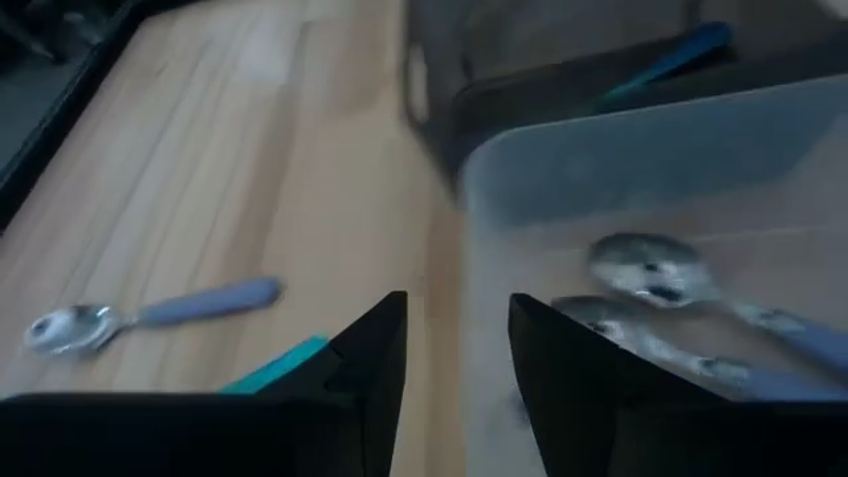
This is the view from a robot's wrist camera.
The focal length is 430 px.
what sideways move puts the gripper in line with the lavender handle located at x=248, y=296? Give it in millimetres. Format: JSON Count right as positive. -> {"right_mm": -117}
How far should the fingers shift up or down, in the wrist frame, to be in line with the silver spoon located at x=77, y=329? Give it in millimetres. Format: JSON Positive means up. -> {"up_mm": -86}
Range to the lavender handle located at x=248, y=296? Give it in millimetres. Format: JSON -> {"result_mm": 256}
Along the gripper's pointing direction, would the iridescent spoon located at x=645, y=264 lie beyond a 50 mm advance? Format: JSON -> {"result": true}
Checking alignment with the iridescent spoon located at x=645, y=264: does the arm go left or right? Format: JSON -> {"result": "right"}
